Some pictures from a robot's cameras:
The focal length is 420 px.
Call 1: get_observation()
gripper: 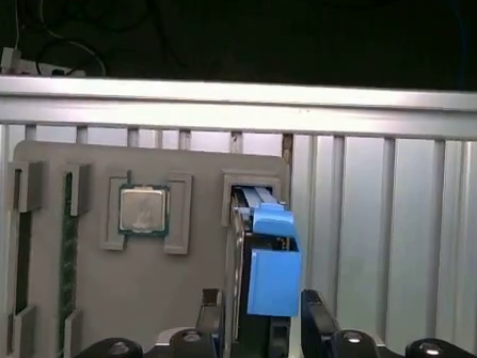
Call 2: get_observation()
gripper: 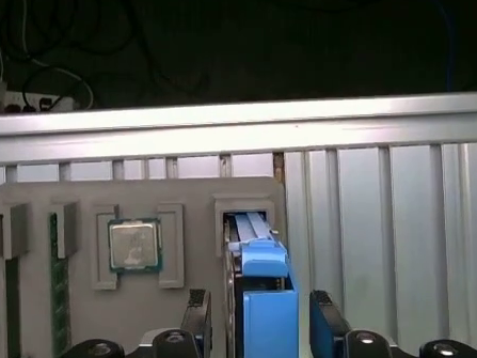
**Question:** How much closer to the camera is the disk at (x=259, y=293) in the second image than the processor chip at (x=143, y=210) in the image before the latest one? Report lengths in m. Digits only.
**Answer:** 0.149

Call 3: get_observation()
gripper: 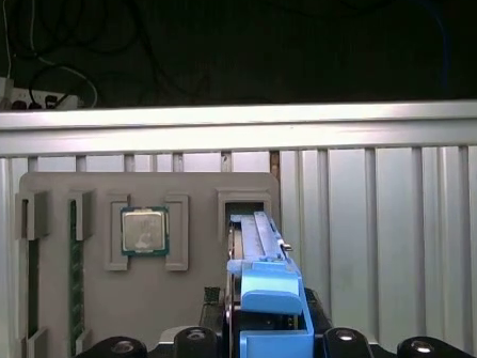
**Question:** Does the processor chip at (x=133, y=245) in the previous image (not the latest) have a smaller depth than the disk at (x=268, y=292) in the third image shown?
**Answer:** no

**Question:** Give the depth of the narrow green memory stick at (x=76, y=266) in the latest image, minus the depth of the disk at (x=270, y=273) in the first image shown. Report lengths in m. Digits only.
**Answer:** 0.155

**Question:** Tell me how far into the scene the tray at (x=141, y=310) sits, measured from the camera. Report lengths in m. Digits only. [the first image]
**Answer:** 0.322

